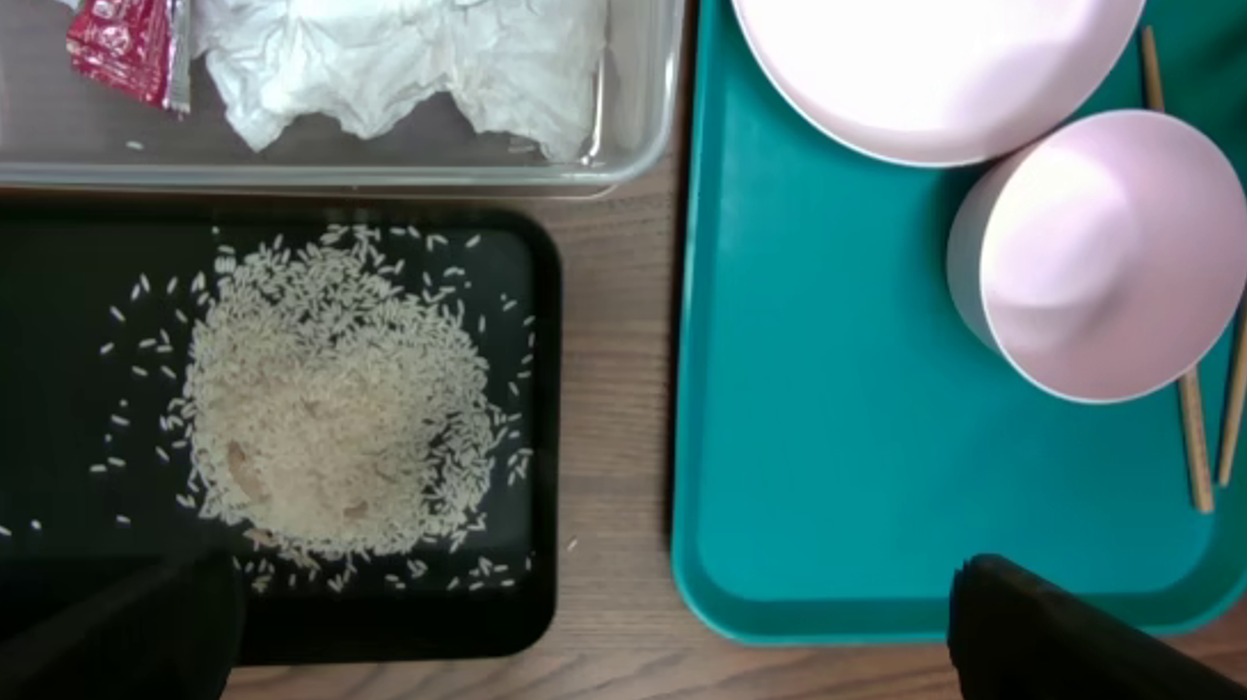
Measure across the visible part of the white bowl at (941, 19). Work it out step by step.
True size: about 17.0 cm
Edges: (744, 36), (1131, 36)
Size in pixels = 1131 - 744 = 387 px
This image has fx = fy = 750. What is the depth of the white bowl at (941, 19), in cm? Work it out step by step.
Distance = focal length * true size / size in pixels = 750 * 17.0 / 387 = 32.9 cm
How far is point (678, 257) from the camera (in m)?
0.334
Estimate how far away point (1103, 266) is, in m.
0.345
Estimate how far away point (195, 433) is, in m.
0.320
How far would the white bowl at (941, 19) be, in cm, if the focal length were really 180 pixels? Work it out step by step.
Distance = focal length * true size / size in pixels = 180 * 17.0 / 387 = 7.9 cm
